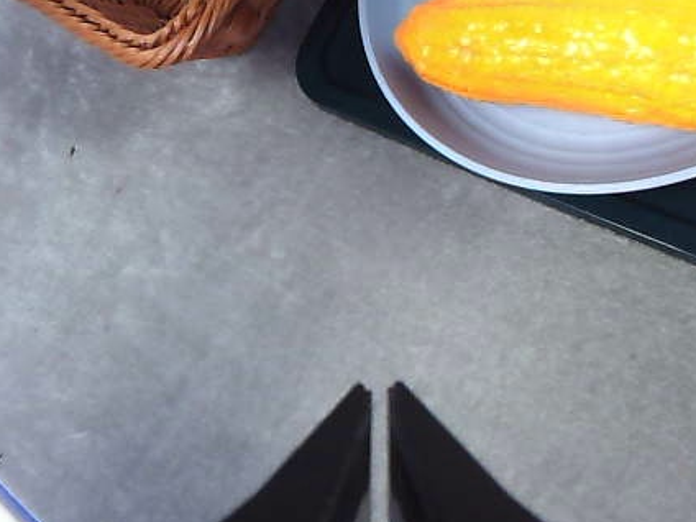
### From where this photo was taken, how far away is pixel (27, 163)? Reply in plain English.
The depth is 41 cm.

### Which of pixel (125, 401) or pixel (7, 243) is the shorter distance from the camera? Reply in plain English.
That would be pixel (125, 401).

### How far is pixel (45, 457) from where the picture was taken? Reply in plain English.
About 35 cm from the camera.

### How far is pixel (92, 194) from me, looking through this camera? Reply in plain English.
The depth is 38 cm.

### From this vantage point, how far off is pixel (424, 18)? Reply in plain English.
The camera is 27 cm from pixel (424, 18).

### Checking: how far is pixel (473, 263) from pixel (424, 18)? Reply in plain English.
~9 cm

